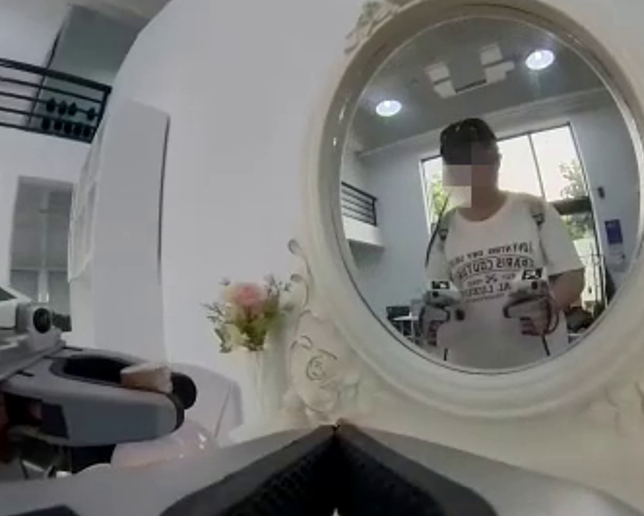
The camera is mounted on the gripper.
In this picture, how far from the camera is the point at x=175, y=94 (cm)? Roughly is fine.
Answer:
That's 117cm.
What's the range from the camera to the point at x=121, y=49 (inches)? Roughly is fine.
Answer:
About 114in from the camera.
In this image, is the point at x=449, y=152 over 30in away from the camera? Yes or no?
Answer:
No.
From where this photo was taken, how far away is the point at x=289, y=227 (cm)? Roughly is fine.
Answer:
The depth is 56cm.
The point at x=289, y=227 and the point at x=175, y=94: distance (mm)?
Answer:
Roughly 1087mm in a straight line.
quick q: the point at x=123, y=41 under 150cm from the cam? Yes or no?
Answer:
No.
